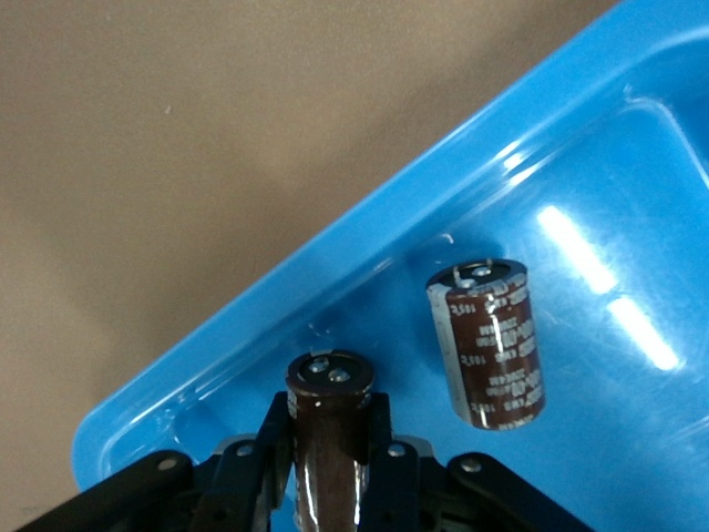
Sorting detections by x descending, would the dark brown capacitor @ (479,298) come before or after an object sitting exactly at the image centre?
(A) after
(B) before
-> B
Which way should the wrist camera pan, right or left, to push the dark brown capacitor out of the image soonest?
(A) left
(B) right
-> A
